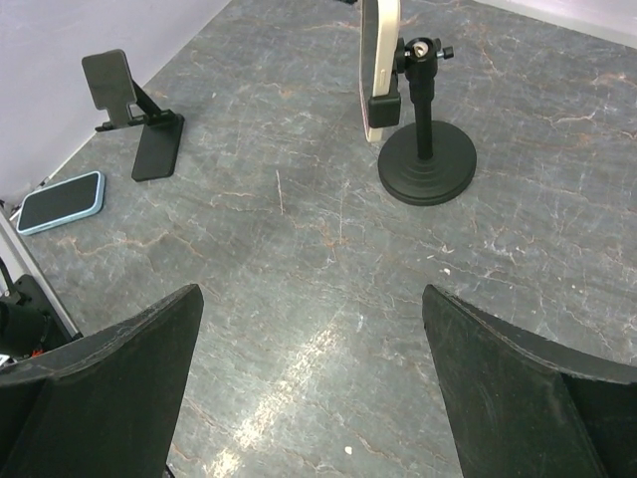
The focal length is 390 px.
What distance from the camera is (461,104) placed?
487 millimetres

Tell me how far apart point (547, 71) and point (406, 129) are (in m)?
0.186

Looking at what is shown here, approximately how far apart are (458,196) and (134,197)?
456mm

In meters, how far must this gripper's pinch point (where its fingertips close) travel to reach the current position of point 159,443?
0.069

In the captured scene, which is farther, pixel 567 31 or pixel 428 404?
pixel 567 31

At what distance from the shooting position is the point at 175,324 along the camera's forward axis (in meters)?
0.122

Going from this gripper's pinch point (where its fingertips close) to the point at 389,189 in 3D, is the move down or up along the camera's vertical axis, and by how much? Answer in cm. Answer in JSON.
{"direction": "up", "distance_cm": 8.0}

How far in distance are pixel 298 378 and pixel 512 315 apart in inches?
8.87

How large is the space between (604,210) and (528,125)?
0.418 ft

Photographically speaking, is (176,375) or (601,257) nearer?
(176,375)

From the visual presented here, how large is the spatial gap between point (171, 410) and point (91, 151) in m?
0.663

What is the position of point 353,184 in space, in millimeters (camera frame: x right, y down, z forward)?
(46, -68, 484)

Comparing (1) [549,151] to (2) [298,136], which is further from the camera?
(2) [298,136]

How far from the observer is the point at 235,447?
400 millimetres

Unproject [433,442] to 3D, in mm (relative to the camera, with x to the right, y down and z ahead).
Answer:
(107, 186, 354)

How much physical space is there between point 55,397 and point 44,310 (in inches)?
22.40

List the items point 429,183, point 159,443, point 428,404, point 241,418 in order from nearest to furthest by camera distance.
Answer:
1. point 159,443
2. point 428,404
3. point 241,418
4. point 429,183

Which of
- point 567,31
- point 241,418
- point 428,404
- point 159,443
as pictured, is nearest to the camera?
point 159,443

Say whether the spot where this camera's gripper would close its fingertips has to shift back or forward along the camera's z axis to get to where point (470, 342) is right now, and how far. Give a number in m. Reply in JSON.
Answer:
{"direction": "back", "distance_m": 0.045}

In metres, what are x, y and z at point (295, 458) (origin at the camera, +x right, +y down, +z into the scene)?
(-0.021, 0.216, 0.381)

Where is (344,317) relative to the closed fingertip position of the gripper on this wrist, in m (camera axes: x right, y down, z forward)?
(0.032, 0.063, 0.274)

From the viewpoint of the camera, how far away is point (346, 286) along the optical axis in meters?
0.435

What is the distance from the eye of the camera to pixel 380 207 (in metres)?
0.461

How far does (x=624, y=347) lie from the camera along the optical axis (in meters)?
0.342

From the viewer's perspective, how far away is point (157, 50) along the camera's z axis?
2.417ft

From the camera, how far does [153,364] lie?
106 mm

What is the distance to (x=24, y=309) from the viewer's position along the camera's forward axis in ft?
1.630
